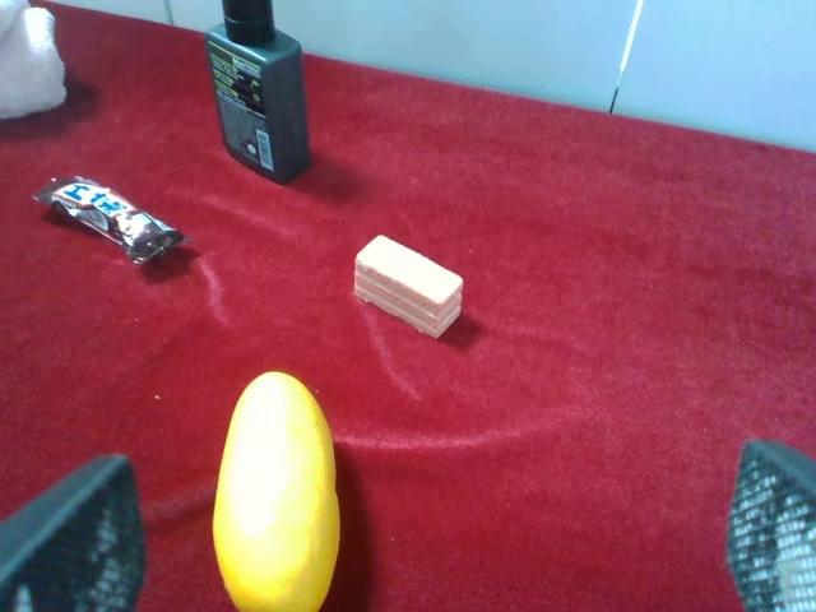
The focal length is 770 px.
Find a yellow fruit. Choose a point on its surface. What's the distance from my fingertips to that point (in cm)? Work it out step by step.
Where the fingertips would meet: at (436, 507), depth ≈ 12.0 cm
Yellow fruit: at (276, 519), depth ≈ 33.7 cm
Ahead = object depth − fingertip depth = 33.7 − 12.0 = 21.7 cm
Right of the fingertips ≈ -6.1 cm
Down from the fingertips ≈ 6.1 cm
Straight-line distance = √(ahead² + right² + down²) = √(21.7² + (-6.1)² + 6.1²) = 23.4 cm
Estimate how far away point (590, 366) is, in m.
0.469
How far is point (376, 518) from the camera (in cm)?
40.0
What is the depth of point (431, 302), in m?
0.459
